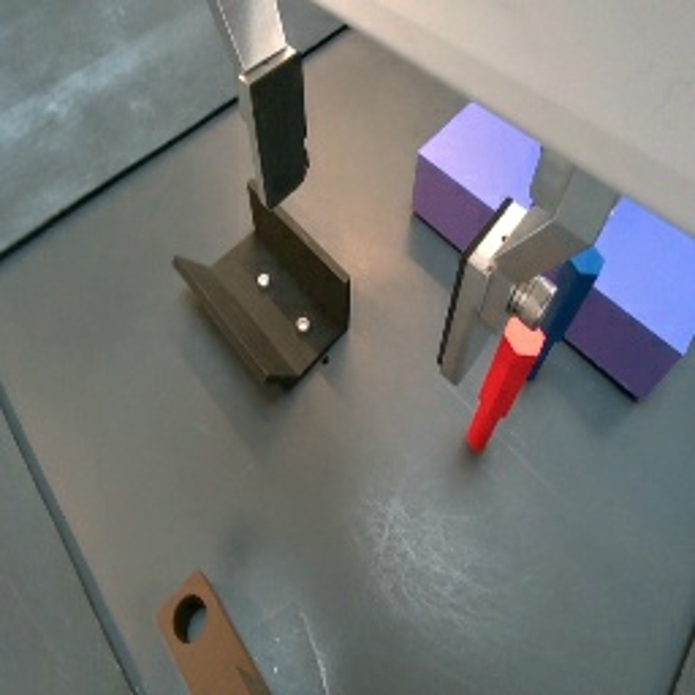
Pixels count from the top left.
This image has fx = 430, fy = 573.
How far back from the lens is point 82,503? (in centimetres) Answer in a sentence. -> Relative to the camera, point 82,503 sits at a depth of 29.9 centimetres.
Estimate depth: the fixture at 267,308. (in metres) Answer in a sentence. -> The range from the camera to the fixture at 267,308 is 0.362 metres.
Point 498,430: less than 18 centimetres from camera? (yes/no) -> no
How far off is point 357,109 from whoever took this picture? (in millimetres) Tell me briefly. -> Along the camera's viewing axis, point 357,109 is 490 millimetres out.
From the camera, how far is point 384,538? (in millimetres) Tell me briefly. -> The distance from the camera to point 384,538 is 288 millimetres.
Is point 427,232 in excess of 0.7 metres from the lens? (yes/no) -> no
